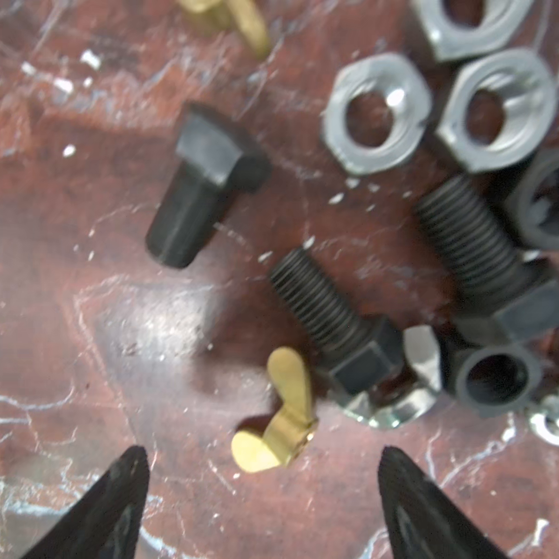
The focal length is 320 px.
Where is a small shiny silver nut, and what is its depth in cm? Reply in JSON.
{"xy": [384, 74], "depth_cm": 7.5}
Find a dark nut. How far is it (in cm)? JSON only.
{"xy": [558, 196], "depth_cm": 8.6}
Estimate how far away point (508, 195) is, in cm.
7.9
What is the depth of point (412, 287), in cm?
9.9
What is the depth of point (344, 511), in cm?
12.8
